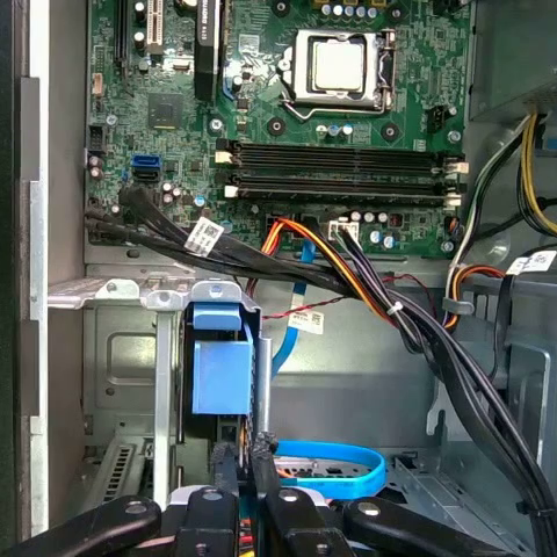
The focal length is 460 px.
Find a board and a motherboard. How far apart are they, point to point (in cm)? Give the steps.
Board: pixel (431, 41), depth ~ 29.6 cm
Motherboard: pixel (253, 110), depth ~ 29.4 cm
Gap in the image plane ~ 12.5 cm
Depth gap = 29.6 - 29.4 = 0.2 cm
Total distance = sqrt(gap in the image plane**2 + depth gap**2) = sqrt(12.5**2 + 0.2**2) = 12.5 cm
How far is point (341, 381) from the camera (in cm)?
33.0
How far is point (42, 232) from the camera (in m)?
0.146
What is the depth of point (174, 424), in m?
0.168
